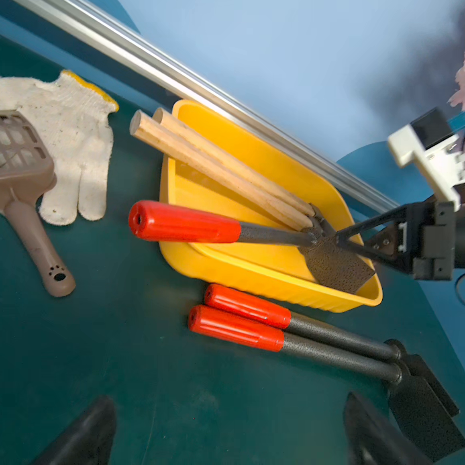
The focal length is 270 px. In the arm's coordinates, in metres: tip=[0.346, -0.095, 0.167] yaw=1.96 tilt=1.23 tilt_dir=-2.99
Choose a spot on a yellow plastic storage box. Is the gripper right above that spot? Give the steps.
Yellow plastic storage box: pixel (266, 284)
Going straight down, the gripper lands at: (112, 441)
Error right in the picture ≈ 0.126 m
Error up in the picture ≈ 0.145 m
Picture right, in the arm's axes = (cos(yaw), sin(yaw)) = (cos(1.96), sin(1.96)) = (-0.379, 0.925)
Picture up, in the arm's axes = (-sin(yaw), cos(yaw)) = (-0.925, -0.379)
Move = error right · picture right + error up · picture up = 0.126 · (-0.379, 0.925) + 0.145 · (-0.925, -0.379) = (-0.182, 0.062) m
Goal = tip + move = (0.346, -0.095) + (-0.182, 0.062) = (0.164, -0.033) m
Distance to move = √((-0.182)² + 0.062²) = 0.192 m
Lined up (within 0.02 m)? 0.192 ≥ 0.02, so no
